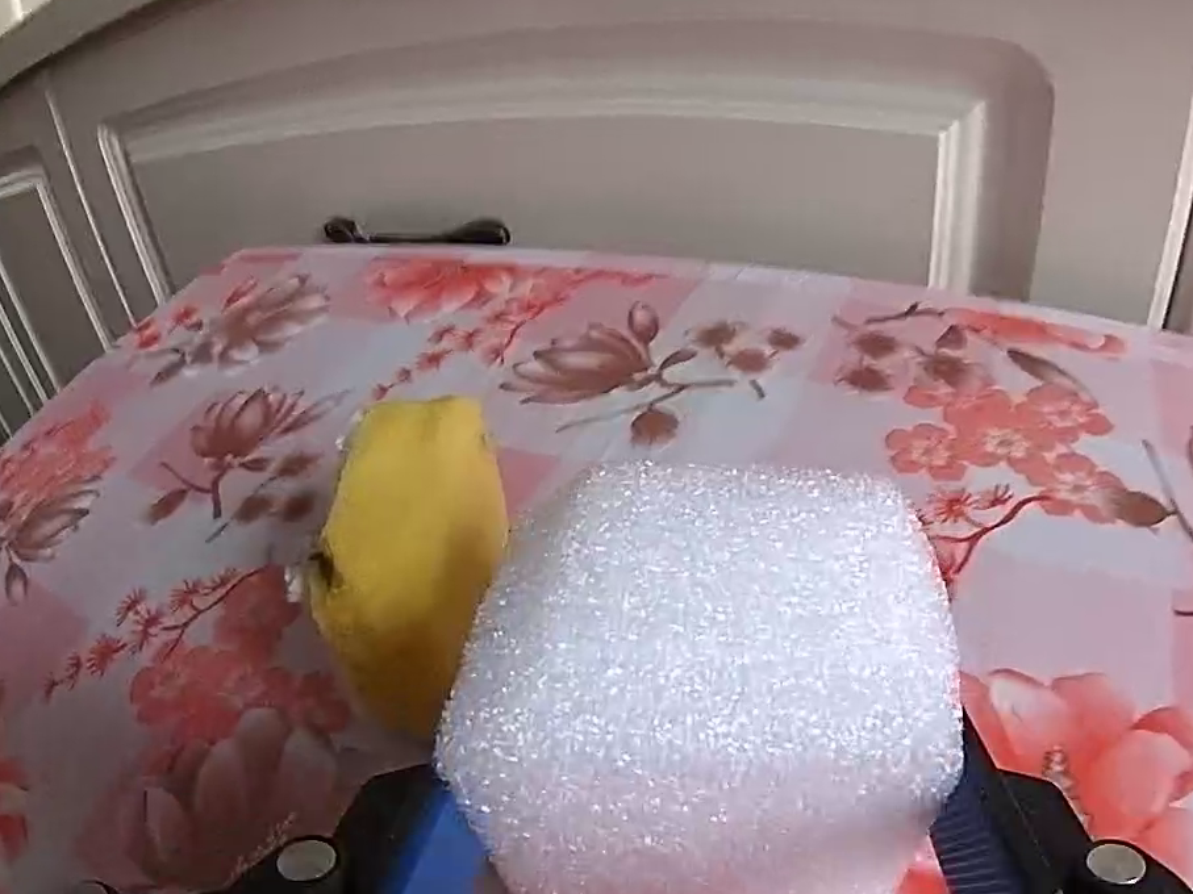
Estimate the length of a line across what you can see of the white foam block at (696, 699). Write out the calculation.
True span ~ 6.2 cm
Edge pixels: (450, 699), (958, 699)
Span in pixels = 958 - 450 = 508 px
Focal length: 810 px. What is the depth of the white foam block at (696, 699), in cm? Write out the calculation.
Depth = focal length * true span / span in pixels = 810 * 6.2 / 508 = 9.9 cm
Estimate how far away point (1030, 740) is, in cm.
15.5
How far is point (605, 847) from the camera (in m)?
0.100
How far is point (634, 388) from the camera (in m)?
0.256
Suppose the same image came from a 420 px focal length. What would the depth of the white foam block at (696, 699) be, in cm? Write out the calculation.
Depth = focal length * true span / span in pixels = 420 * 6.2 / 508 = 5.1 cm
